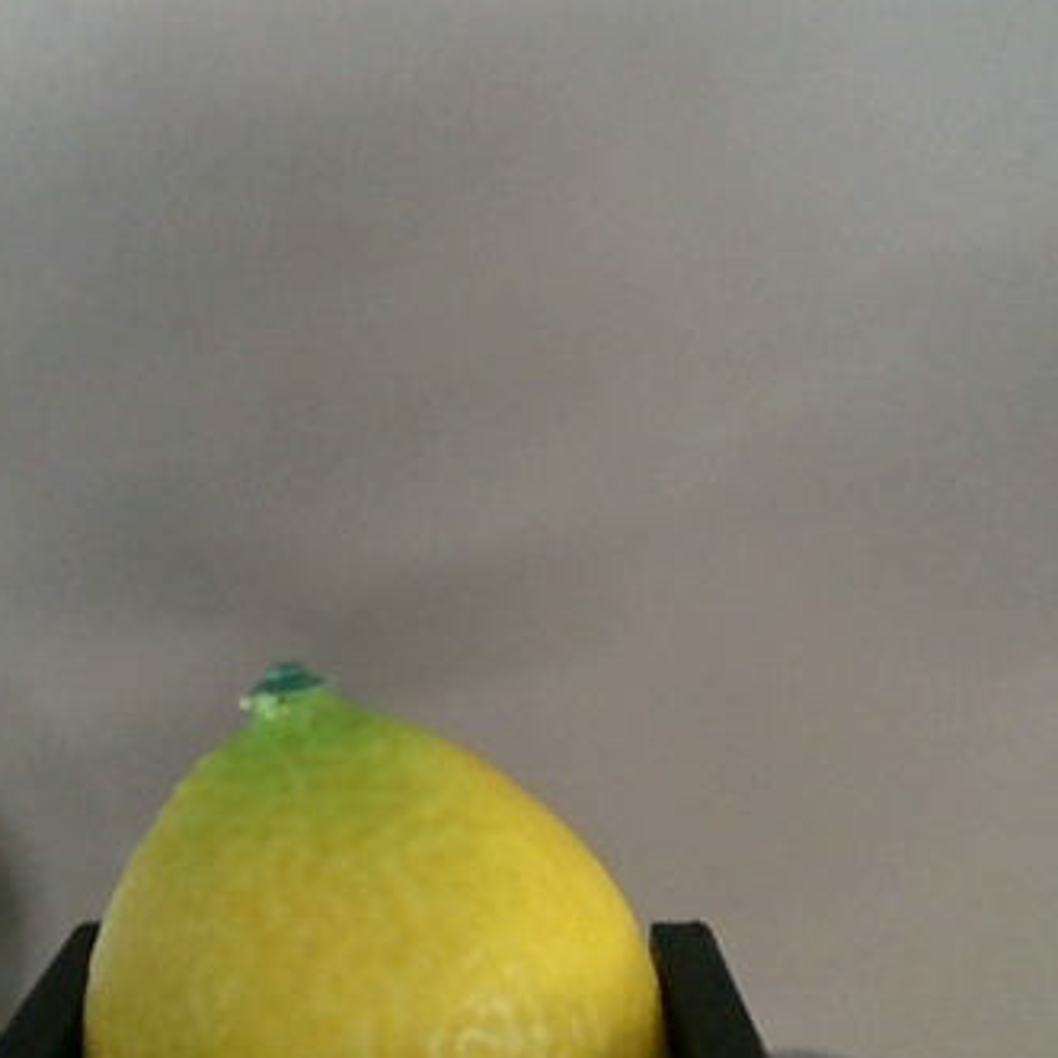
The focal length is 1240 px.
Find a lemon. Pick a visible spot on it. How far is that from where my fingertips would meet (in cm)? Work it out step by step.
Where the fingertips would meet: at (396, 963), depth ≈ 16.4 cm
Lemon: at (375, 1002), depth ≈ 11.3 cm
Ahead = object depth - fingertip depth = 11.3 - 16.4 = -5.1 cm
Right of the fingertips ≈ 0.1 cm
Down from the fingertips ≈ -1.5 cm
Distance = sqrt(ahead^2 + right^2 + down^2) = sqrt((-5.1)^2 + 0.1^2 + (-1.5)^2) = 5.3 cm
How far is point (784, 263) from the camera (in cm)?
24.4
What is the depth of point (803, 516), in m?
0.270
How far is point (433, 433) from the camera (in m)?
0.268
